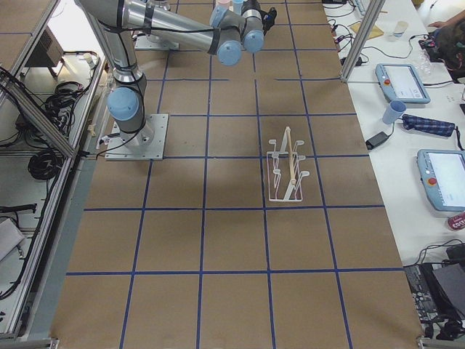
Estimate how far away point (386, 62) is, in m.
1.56
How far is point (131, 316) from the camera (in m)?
0.88
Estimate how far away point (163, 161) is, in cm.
117.8
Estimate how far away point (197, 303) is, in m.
0.90
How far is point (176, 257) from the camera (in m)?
0.97
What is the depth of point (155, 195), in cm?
109.1
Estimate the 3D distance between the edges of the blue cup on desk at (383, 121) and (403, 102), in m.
0.13
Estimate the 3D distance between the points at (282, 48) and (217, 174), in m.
0.91
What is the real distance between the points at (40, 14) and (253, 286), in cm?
202.4
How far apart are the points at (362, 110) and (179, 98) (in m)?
0.96
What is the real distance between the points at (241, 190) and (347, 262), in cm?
47.4
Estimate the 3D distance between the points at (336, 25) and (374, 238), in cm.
140.0
